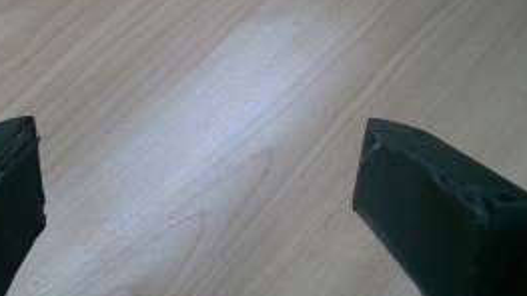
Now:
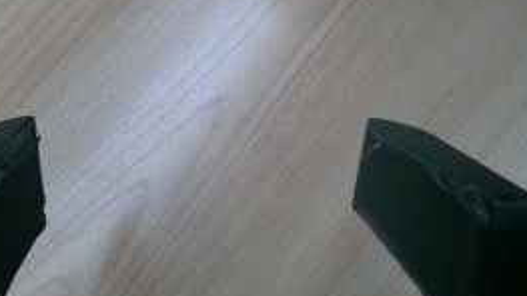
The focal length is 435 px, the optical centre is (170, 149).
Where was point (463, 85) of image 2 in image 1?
[478, 157]
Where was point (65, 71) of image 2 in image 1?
[142, 114]
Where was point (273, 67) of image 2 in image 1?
[316, 127]
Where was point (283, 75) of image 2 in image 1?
[325, 135]
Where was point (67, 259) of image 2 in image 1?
[134, 270]
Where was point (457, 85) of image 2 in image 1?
[473, 157]
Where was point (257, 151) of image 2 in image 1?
[300, 195]
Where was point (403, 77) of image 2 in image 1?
hidden
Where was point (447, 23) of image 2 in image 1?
[465, 105]
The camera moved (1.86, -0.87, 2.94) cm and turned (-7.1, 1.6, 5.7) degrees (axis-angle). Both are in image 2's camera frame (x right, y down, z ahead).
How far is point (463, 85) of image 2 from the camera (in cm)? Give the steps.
Same point in image 1: (478, 157)
Lens distortion: small
With the camera's turn undone = (478, 157) rotated by (7.1, -1.6, -5.7) degrees = (460, 74)
Shift in y = 74 - 85 = -11 px
Pixels from centre = 74 - 149 = -75 px
Depth = (focal length * move down - pixels from centre * move ahead) / shift = (435 * (-0.87) - (-75) * 2.94) / (-11) = (-378.45 - (-220.5)) / (-11) = -157.95 / (-11) = 14.4 cm
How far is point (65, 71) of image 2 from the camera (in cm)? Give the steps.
Same point in image 1: (142, 114)
Lens distortion: small
With the camera's turn undone = (142, 114) rotated by (7.1, -1.6, -5.7) degrees = (123, 63)
Shift in x = 123 - 65 = 58 px
Pixels from centre = 123 - 170 = -47 px
Depth = (focal length * move right - pixels from centre * move ahead) / shift = (435 * 1.86 - (-47) * 2.94) / 58 = (809.1 - (-138.18)) / 58 = 947.28 / 58 = 16.3 cm
